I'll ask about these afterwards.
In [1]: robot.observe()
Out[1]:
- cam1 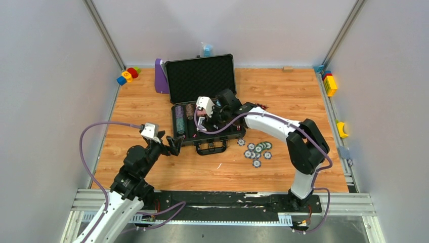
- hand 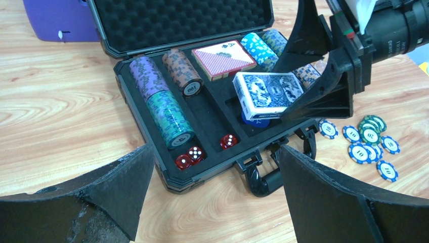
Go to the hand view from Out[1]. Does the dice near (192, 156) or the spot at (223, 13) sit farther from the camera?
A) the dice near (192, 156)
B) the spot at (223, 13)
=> B)
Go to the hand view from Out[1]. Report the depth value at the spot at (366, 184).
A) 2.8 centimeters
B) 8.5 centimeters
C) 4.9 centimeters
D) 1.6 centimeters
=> B)
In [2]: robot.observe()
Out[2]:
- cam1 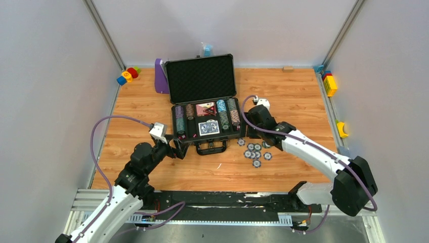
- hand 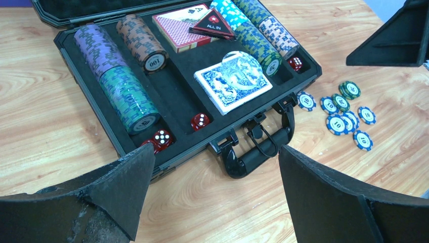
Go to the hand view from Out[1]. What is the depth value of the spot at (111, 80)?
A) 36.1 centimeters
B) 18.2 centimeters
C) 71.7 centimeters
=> A)
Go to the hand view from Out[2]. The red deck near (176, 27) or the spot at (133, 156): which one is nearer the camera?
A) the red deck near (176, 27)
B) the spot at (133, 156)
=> B)
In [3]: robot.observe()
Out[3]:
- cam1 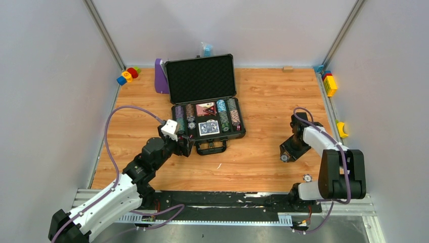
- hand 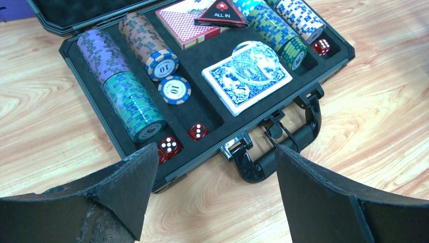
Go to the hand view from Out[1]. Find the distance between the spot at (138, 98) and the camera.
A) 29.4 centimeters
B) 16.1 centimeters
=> A)
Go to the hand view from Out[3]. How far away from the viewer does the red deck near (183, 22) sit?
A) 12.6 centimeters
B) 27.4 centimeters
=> B)
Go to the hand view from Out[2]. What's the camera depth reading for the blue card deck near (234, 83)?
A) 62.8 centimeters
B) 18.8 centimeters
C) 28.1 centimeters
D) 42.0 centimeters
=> C)
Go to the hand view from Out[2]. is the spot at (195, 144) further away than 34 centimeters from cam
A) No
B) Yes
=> A)
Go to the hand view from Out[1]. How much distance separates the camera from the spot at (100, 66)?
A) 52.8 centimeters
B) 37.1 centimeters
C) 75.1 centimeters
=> B)
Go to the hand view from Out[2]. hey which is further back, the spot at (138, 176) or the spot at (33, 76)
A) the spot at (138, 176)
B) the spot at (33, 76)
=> B)
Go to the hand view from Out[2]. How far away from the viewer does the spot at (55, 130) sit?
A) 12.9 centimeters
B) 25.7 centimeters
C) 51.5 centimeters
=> B)
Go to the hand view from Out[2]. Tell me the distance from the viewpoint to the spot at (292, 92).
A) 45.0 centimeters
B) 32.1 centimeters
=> B)
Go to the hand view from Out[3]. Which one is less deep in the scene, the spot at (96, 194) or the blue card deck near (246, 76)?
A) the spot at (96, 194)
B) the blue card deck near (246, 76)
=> A)
